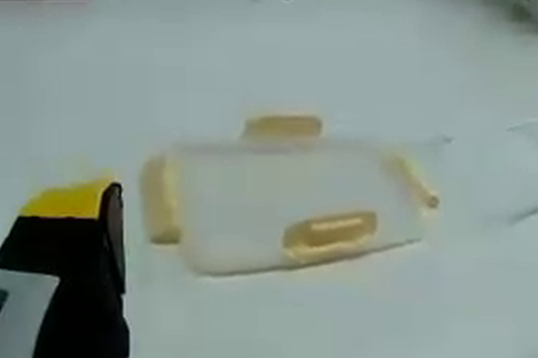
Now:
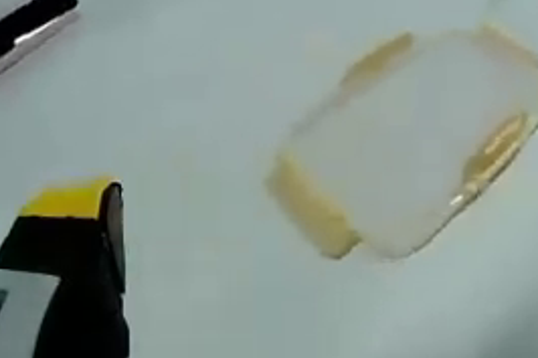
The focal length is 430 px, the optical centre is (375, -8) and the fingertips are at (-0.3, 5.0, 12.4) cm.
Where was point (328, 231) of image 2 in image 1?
[158, 218]
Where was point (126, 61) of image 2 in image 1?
[105, 43]
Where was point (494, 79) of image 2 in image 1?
[376, 189]
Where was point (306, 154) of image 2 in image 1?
[182, 167]
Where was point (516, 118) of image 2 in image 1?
[363, 215]
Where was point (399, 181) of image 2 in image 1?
[240, 221]
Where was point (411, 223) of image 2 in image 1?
[224, 253]
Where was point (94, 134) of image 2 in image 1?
[48, 80]
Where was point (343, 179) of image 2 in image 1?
[198, 195]
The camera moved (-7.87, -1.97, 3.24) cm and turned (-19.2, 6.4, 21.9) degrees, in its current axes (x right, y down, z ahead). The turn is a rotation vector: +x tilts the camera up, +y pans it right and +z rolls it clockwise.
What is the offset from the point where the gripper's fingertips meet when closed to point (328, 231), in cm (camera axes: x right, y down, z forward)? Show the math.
In image 1: (158, 218)
Lens distortion: too large to triangulate
Depth by eye ≈ 20.0 cm
Right of the camera ≈ -2.5 cm
Down from the camera ≈ 12.6 cm
From the fingertips = (right, down, depth) - fingertips = (-2.5, 12.6, 20.0) - (-0.3, 5.0, 12.4) = (-2.2, 7.6, 7.6) cm
Between the fingers? no
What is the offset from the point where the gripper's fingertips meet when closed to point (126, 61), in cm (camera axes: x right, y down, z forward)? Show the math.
In image 1: (105, 43)
Lens distortion: too large to triangulate
Depth by eye ≈ 30.1 cm
Right of the camera ≈ -20.0 cm
Down from the camera ≈ 5.6 cm
From the fingertips = (right, down, depth) - fingertips = (-20.0, 5.6, 30.1) - (-0.3, 5.0, 12.4) = (-19.7, 0.6, 17.7) cm
Between the fingers? no
